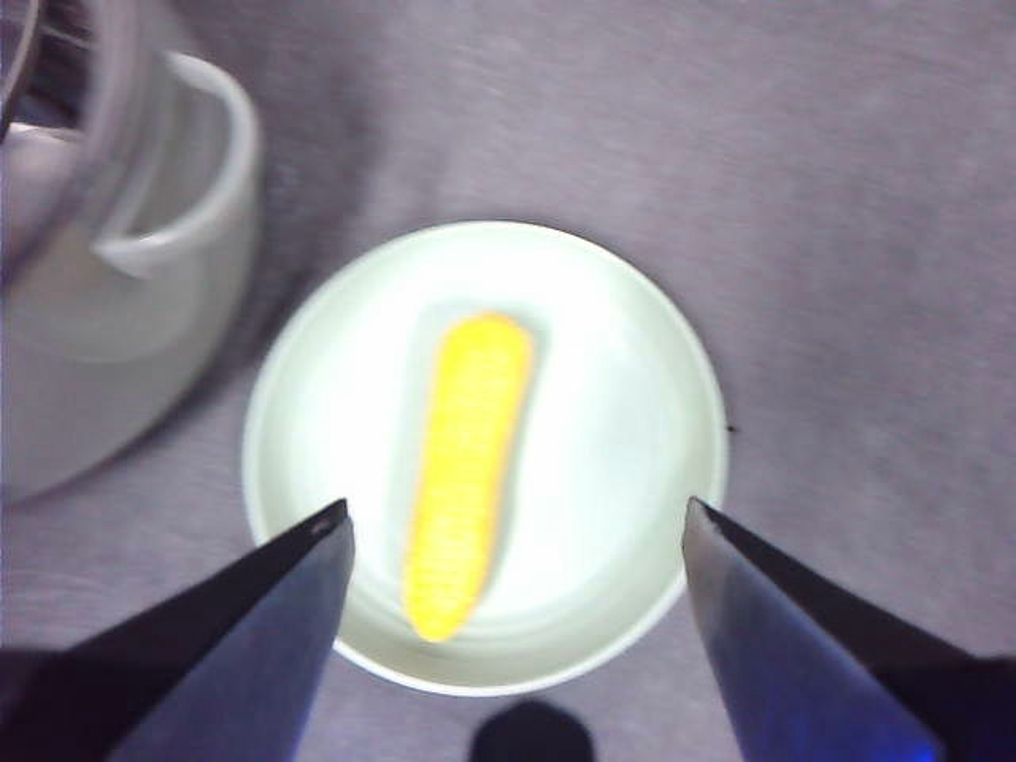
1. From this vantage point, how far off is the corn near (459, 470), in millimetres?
~284 millimetres
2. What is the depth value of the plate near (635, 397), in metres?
~0.326 metres
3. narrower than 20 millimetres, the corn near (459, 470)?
No
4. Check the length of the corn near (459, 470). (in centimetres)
~13.4 centimetres
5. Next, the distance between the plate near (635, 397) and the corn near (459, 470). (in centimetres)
~9.2 centimetres
